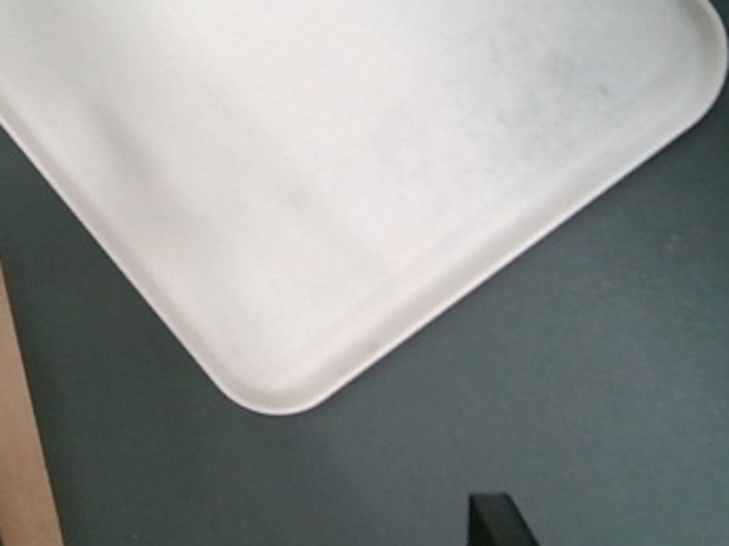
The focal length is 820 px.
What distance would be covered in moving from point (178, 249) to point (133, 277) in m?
0.025

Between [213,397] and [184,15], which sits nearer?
[184,15]

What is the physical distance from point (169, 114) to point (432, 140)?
0.121 meters

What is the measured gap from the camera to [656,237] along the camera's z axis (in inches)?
15.07

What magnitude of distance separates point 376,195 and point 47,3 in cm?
17.5

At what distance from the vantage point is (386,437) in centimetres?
40.0

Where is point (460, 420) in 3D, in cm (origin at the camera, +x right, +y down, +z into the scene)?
(4.4, 7.0, 39.9)

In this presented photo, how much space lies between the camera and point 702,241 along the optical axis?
38.4 centimetres

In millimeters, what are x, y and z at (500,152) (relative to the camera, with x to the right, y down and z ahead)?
(60, -55, 373)

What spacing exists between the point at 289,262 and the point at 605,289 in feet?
0.478

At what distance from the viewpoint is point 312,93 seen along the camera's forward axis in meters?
0.364

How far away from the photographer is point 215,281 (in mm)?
381

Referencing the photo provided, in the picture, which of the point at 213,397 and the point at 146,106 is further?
the point at 213,397

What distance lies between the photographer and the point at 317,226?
377 mm

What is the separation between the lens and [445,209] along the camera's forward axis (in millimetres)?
377

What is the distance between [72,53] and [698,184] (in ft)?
0.949

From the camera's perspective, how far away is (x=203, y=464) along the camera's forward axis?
0.401 m

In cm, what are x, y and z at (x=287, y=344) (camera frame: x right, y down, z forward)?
(-3.7, 3.4, 38.8)

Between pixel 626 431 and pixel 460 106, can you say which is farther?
pixel 626 431

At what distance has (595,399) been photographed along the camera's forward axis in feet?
1.306

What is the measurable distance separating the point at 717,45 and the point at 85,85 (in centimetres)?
28.1
